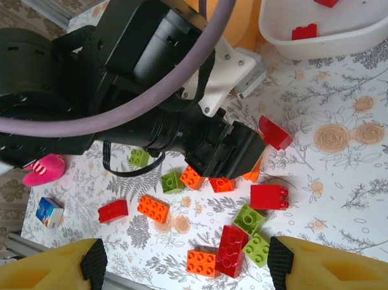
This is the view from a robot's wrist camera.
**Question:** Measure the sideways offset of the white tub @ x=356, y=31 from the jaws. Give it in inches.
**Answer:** Around 7.5 inches to the right.

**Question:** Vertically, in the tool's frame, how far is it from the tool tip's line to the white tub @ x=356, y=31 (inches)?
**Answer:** A correction of 3.1 inches up.

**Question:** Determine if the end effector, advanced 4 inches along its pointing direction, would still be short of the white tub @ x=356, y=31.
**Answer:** yes

